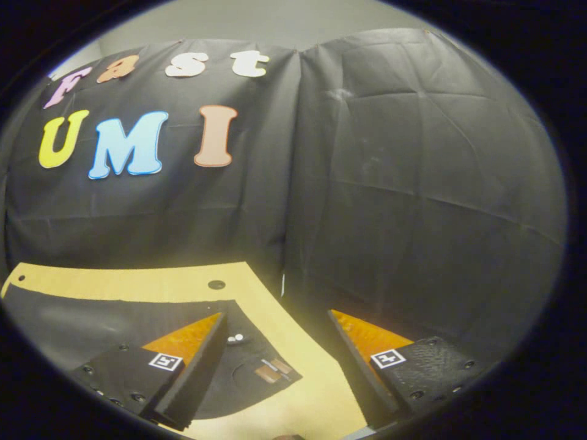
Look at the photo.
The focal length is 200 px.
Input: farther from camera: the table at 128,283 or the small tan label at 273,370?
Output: table
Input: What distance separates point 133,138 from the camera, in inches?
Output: 21
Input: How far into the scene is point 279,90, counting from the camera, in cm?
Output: 88
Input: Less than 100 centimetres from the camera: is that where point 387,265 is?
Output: yes
